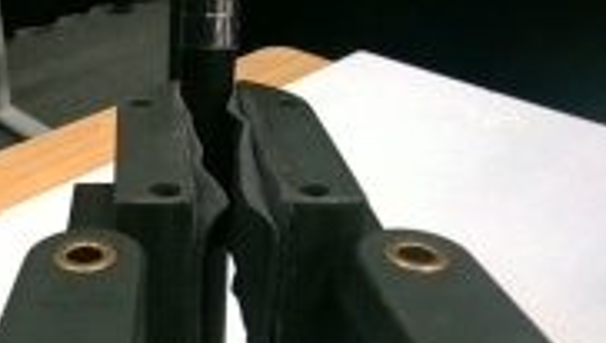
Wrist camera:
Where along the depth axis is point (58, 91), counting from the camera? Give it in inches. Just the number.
84.8
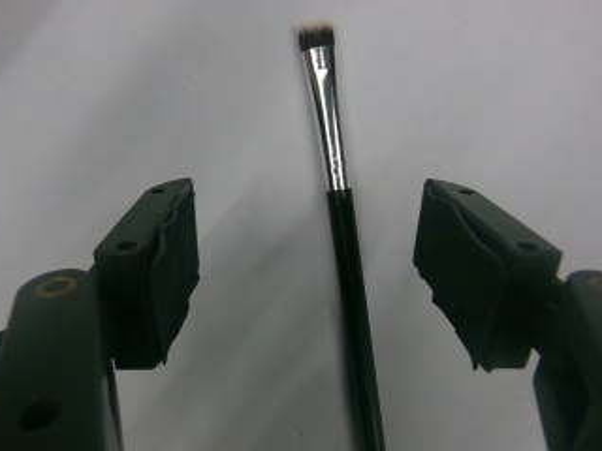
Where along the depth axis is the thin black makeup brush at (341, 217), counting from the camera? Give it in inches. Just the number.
4.8
